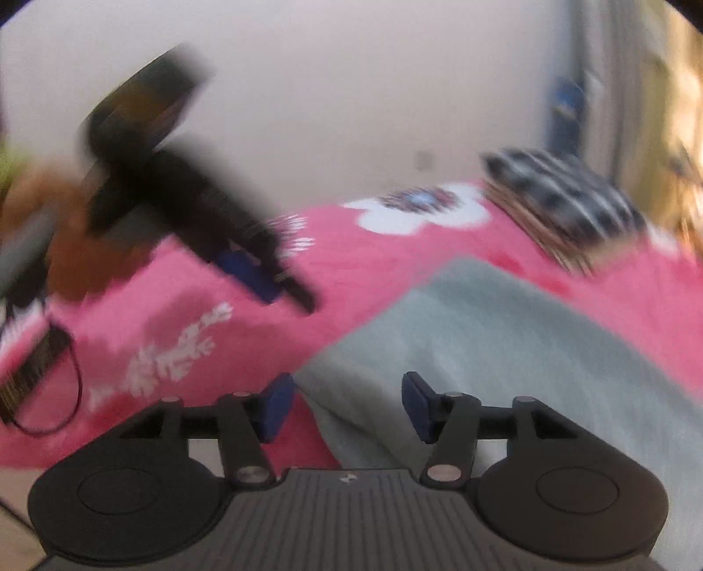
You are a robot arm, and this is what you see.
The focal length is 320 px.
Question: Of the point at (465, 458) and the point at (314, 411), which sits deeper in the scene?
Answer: The point at (314, 411), by depth.

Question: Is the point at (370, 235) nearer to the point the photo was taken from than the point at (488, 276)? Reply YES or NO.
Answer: NO

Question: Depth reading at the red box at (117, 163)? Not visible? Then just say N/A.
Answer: N/A

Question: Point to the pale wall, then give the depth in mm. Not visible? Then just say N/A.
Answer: (352, 110), 1034 millimeters

